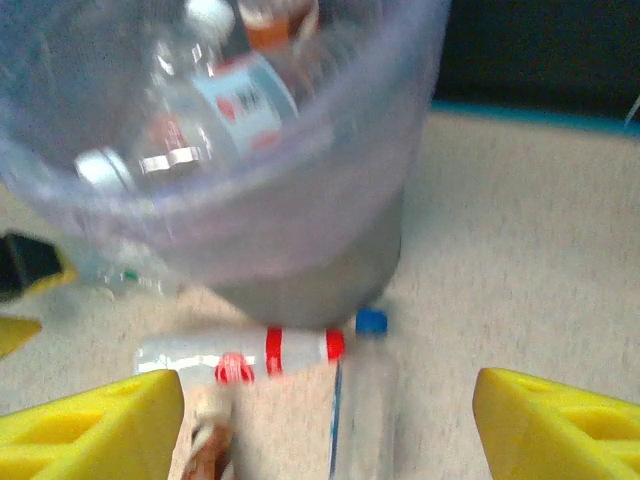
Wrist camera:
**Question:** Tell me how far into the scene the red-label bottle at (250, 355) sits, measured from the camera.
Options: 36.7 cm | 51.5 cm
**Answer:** 36.7 cm

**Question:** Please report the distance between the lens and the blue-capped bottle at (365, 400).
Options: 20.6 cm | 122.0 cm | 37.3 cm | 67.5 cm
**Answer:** 37.3 cm

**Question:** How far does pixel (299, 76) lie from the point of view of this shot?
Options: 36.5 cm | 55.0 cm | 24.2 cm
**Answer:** 24.2 cm

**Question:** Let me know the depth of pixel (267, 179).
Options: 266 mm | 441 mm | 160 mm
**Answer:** 160 mm

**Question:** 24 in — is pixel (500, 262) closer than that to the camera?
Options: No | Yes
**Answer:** Yes

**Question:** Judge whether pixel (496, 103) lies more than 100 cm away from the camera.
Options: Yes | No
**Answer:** No

